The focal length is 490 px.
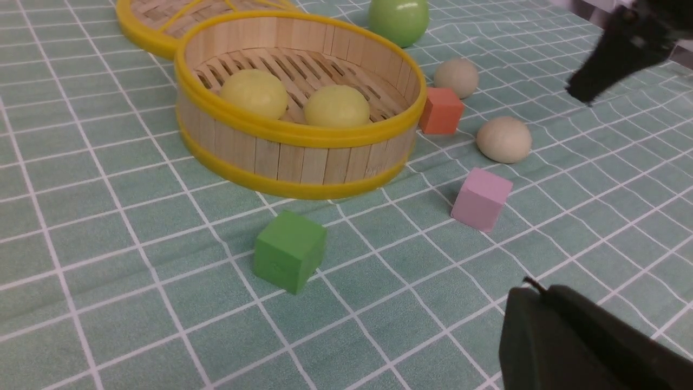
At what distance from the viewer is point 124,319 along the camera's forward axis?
0.929 ft

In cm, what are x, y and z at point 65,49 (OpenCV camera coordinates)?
(-28.6, -15.4, 49.7)

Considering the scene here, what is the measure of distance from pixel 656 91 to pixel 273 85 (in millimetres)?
610

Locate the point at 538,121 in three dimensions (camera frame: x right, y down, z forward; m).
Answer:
(0.224, -0.094, 0.578)

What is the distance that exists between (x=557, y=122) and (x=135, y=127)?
46.2 cm

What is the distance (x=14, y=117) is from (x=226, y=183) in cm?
18.5

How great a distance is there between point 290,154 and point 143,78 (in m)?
0.215

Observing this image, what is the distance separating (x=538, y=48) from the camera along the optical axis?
0.767 metres

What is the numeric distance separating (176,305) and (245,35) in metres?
0.312

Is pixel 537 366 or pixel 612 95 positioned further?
pixel 612 95

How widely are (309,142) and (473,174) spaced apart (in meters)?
0.142

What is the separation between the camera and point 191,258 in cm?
32.5

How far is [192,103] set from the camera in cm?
37.5

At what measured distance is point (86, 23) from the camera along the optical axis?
0.548 metres

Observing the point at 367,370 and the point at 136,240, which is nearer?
the point at 367,370

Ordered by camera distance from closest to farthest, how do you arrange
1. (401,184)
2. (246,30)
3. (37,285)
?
(37,285) < (401,184) < (246,30)

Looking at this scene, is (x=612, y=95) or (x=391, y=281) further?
(x=612, y=95)

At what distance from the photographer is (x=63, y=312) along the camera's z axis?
279 mm

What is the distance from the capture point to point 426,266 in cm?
36.3

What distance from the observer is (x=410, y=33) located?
0.630 m

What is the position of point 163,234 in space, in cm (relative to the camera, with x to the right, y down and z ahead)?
(-12.8, 2.3, 33.7)

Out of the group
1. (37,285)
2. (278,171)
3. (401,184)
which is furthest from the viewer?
(401,184)

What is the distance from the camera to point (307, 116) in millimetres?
412
